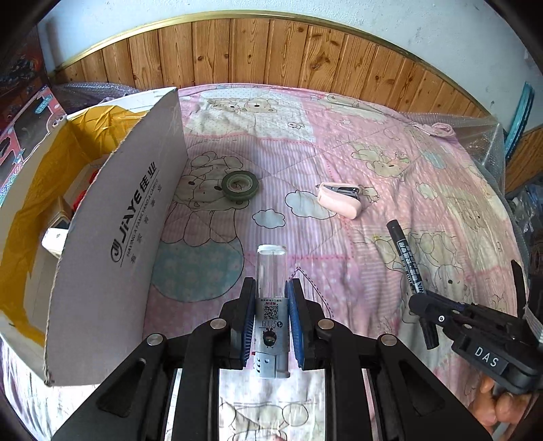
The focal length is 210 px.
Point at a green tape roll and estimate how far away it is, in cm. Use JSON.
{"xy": [240, 184], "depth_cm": 27.2}
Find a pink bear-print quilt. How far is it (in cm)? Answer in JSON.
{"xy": [322, 153], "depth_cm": 32.8}
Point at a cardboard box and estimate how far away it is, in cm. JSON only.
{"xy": [112, 237], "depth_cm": 12.2}
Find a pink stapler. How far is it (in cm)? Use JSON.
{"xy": [339, 200], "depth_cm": 24.7}
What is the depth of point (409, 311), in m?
0.192
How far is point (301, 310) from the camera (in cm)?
9.1
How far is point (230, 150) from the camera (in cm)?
30.8
